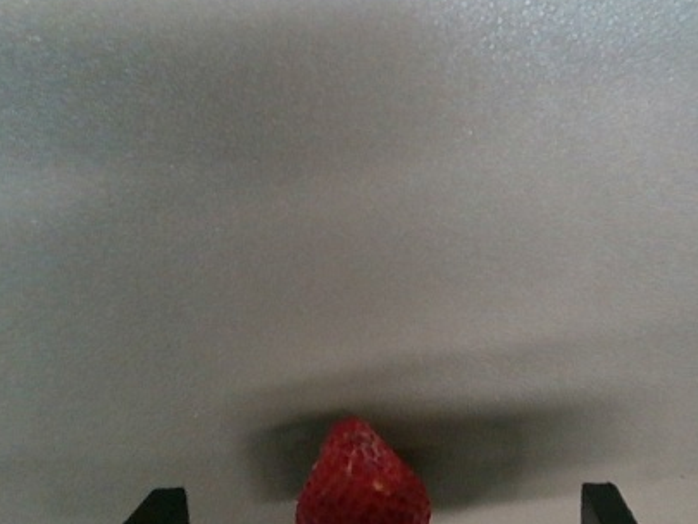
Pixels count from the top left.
Distance from the end of the fingers to the small red strawberry, please. Use cm. Round it. Leave out the unit. Answer: 2
